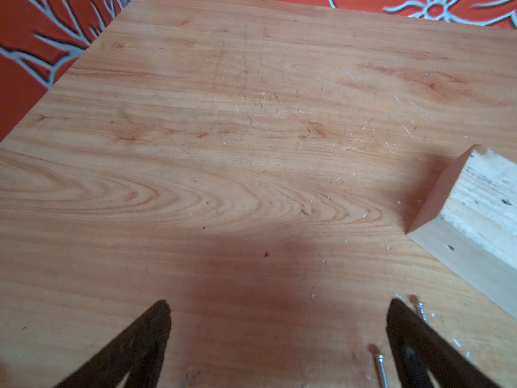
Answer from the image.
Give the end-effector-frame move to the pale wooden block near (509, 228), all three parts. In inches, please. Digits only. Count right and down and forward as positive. [+5.7, -0.2, +1.9]
